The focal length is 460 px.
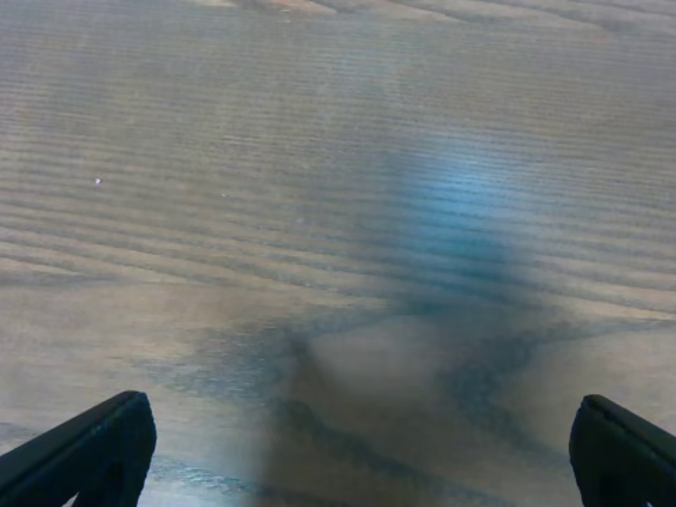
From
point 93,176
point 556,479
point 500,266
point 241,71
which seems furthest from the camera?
point 241,71

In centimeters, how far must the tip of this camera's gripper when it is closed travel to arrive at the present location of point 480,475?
10.1

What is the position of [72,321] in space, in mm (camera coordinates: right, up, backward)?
(-114, -29, -201)

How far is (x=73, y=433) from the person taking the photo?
74 millimetres

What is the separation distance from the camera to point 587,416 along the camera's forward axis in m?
0.087

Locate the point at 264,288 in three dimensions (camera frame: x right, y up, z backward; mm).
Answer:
(-32, -15, -204)

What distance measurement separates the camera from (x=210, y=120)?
0.805 ft

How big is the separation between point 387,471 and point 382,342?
0.160 feet

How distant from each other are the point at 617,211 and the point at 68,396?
0.256 metres

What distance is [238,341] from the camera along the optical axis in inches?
7.65

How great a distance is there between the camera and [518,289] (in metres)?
0.198

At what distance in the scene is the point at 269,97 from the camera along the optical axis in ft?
0.822

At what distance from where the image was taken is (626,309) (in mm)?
192

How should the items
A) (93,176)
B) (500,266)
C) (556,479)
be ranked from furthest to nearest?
1. (93,176)
2. (500,266)
3. (556,479)

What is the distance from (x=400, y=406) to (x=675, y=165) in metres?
0.184

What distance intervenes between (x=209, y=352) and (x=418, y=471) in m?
0.096

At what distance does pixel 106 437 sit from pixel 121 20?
0.280 m

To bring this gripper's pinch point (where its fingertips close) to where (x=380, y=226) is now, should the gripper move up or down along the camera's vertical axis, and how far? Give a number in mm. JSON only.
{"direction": "up", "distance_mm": 47}

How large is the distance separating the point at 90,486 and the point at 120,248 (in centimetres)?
15.3

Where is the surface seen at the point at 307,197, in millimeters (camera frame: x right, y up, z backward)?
(-14, 27, -222)

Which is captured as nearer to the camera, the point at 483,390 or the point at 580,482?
the point at 580,482

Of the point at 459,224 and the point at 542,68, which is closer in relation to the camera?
the point at 459,224

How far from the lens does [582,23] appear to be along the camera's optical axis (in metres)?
0.266

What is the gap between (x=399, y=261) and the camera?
0.206 metres

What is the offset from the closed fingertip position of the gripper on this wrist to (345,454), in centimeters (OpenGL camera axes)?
(0.0, -4.3, -7.9)

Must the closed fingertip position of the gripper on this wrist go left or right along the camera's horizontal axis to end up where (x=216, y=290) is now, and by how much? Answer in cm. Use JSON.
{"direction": "left", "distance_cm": 5.7}

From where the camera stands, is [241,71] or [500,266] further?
[241,71]
